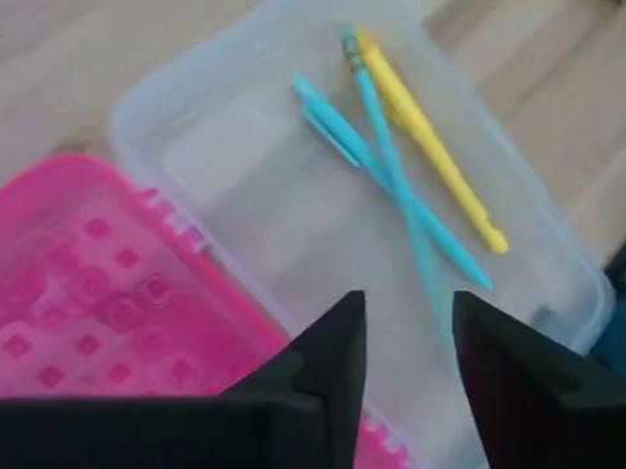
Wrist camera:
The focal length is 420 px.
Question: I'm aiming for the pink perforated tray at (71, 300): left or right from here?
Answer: left

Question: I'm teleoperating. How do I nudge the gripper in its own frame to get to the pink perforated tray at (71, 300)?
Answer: 12.8 centimetres to the left / 2.3 centimetres down / 4.8 centimetres forward

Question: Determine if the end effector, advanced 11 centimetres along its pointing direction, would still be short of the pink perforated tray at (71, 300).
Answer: no

